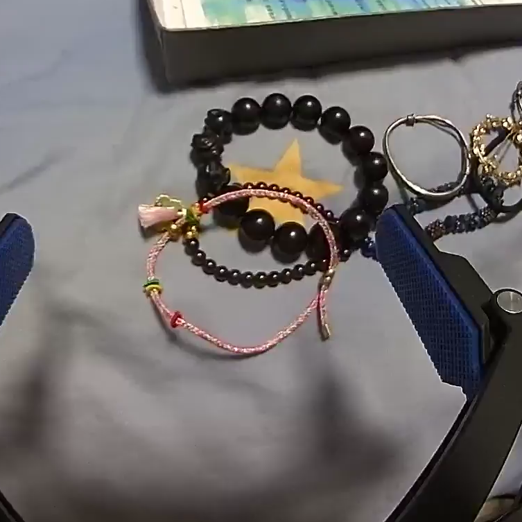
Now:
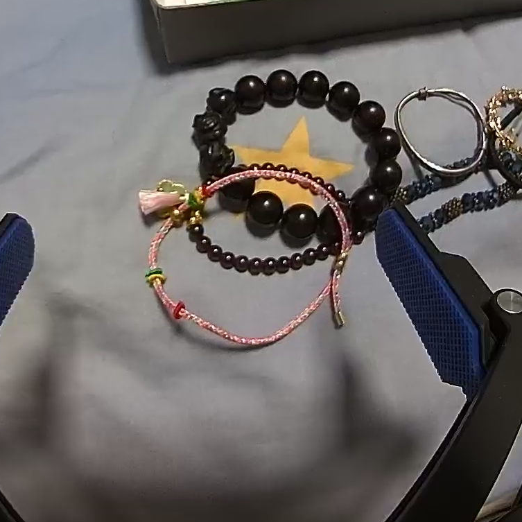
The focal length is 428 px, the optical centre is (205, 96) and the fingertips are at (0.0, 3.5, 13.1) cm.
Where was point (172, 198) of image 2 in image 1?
[170, 213]
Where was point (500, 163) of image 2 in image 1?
[482, 187]
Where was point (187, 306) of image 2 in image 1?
[183, 315]
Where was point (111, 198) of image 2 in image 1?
[110, 211]
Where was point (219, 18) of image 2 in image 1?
[218, 41]
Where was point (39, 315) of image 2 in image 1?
[38, 320]
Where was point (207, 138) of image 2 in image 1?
[205, 157]
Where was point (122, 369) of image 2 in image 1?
[119, 374]
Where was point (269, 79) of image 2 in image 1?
[264, 102]
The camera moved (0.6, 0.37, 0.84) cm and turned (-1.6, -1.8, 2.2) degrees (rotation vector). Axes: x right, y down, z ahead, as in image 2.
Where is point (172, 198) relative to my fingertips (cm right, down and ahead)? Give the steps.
In image 1: (170, 213)
Lens distortion: small
Corrected for the turn = (170, 213) rotated by (1.6, 1.8, -2.2) degrees = (188, 201)
Parallax in x = 188 - 172 = 16 px
Pixels from centre = 188 - 205 = -17 px
Depth = (focal length * move right - pixels from centre * move ahead) / parallax = (428 * 0.6 - (-17) * 0.84) / 16 = (256.8 - (-14.28)) / 16 = 271.08 / 16 = 16.9 cm
Right of the camera = (x - centre x) * depth / focal length = (172 - 205) * 16.9 / 428 = -1.3 cm
Down from the camera = (y - centre y) * depth / focal length = (198 - 96) * 16.9 / 428 = 4.0 cm
From the fingertips = (right, down, depth) - fingertips = (-1.3, 4.0, 16.9) - (0.0, 3.5, 13.1) = (-1.3, 0.5, 3.8) cm
Between the fingers? no
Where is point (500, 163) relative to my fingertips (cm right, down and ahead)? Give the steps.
In image 1: (482, 187)
Lens distortion: too large to triangulate
Depth by eye: about 16.1 cm
Right of the camera: about 13.6 cm
Down from the camera: about 3.1 cm
From the fingertips = (right, down, depth) - fingertips = (13.6, 3.1, 16.1) - (0.0, 3.5, 13.1) = (13.6, -0.4, 3.0) cm
Between the fingers? no
